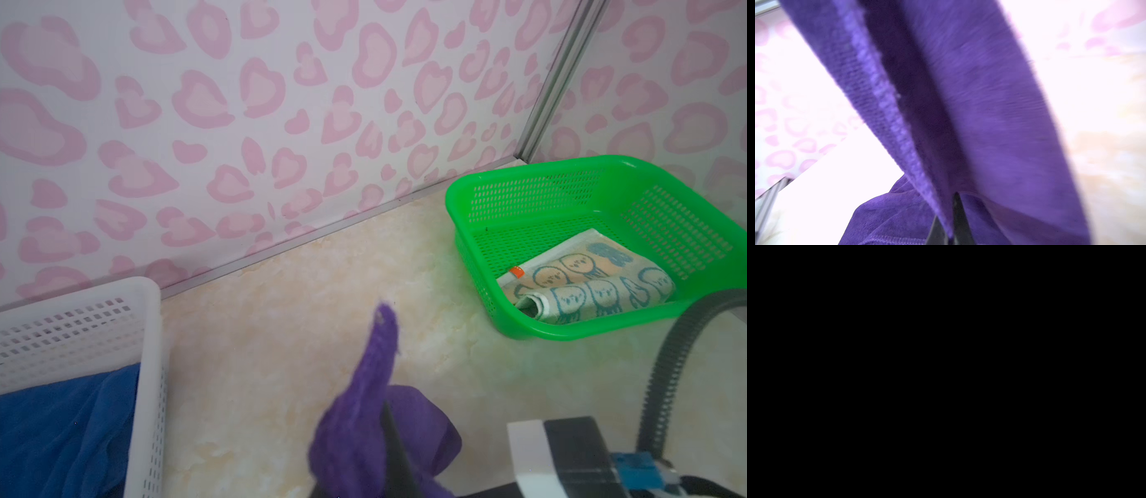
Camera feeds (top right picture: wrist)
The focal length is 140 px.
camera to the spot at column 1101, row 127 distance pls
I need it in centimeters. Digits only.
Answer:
18.1
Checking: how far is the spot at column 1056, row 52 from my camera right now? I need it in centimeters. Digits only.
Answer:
34.0
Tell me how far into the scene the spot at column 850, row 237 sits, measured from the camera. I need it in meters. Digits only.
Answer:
0.180
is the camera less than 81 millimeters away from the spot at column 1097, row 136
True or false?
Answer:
false
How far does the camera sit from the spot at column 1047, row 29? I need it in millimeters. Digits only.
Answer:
327
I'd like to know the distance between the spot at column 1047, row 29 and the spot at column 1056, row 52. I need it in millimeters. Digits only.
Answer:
55
